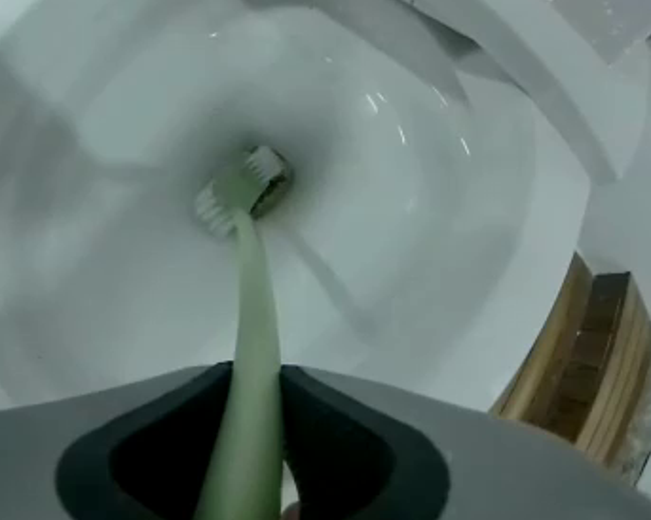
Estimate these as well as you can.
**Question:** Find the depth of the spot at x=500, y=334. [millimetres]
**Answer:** 143 mm

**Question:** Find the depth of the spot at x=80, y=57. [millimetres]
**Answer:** 126 mm

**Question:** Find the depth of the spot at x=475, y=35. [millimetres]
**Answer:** 146 mm

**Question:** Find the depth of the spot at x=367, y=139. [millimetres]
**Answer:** 273 mm

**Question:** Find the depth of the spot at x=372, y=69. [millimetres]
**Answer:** 249 mm

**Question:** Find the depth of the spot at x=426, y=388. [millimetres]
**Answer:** 135 mm

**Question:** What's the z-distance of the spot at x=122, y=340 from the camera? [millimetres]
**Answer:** 184 mm

